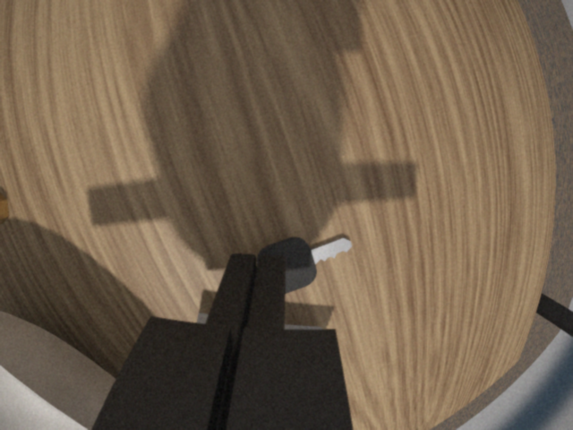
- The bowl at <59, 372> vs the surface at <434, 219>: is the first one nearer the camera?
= Yes.
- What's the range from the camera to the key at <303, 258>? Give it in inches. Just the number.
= 4.2
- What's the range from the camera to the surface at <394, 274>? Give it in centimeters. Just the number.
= 12.2
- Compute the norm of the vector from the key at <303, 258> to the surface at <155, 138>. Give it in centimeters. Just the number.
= 7.9
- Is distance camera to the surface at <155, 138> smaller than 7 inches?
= Yes.
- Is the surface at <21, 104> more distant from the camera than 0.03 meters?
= Yes.
